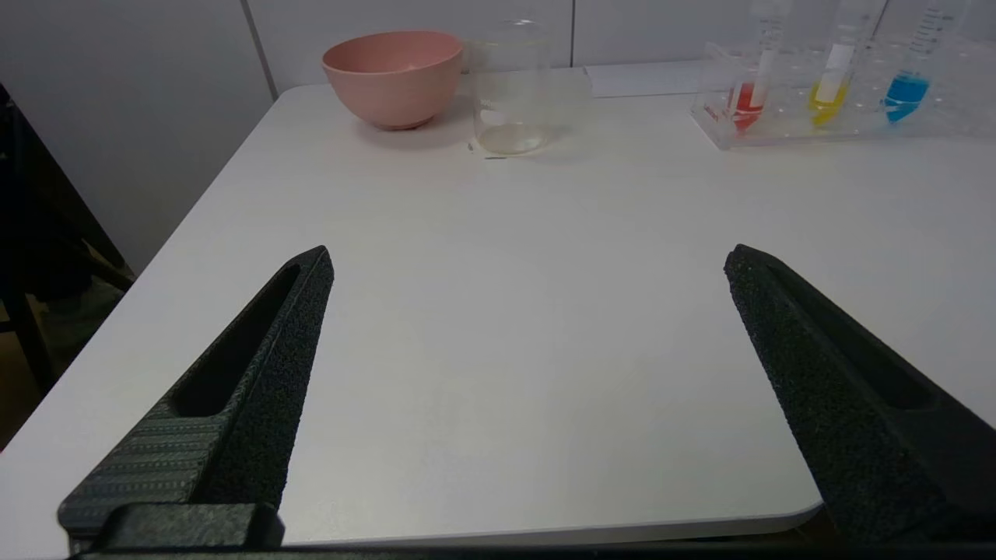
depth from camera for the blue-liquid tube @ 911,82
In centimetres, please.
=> 45.0 centimetres
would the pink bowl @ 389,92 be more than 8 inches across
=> No
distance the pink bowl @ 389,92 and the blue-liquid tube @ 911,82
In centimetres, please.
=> 48.0 centimetres
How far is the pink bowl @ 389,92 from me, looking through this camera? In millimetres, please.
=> 484 millimetres
